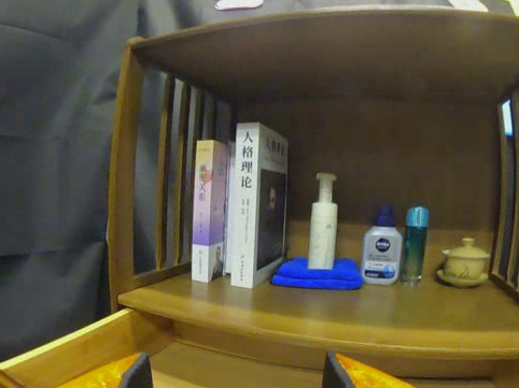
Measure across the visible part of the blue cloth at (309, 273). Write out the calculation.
Actual span ≈ 12.8 cm
Opposite edges: (275, 273), (360, 275)
Span in the image = √((360 - 275)² + (275 - 273)²) = 85 px
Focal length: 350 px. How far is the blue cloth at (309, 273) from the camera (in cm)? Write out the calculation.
Distance from the camera = focal length × actual span / span in the image = 350 × 12.8 / 85 = 52.7 cm
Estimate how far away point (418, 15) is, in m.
0.279
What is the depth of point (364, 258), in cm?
53.4
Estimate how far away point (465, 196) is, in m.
0.567
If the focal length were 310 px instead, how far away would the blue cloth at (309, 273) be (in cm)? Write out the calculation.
Distance from the camera = focal length × actual span / span in the image = 310 × 12.8 / 85 = 46.7 cm
